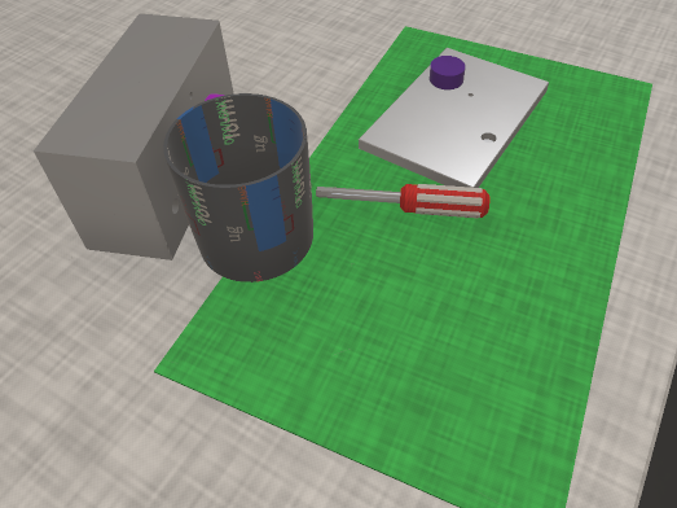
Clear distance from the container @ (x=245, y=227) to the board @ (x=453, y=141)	6 cm
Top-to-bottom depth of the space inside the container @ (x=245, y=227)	7 cm
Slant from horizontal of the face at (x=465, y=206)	65 degrees
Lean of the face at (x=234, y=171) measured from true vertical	2 degrees
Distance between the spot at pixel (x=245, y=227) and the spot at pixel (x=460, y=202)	13 cm
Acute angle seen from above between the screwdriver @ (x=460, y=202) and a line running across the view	7 degrees
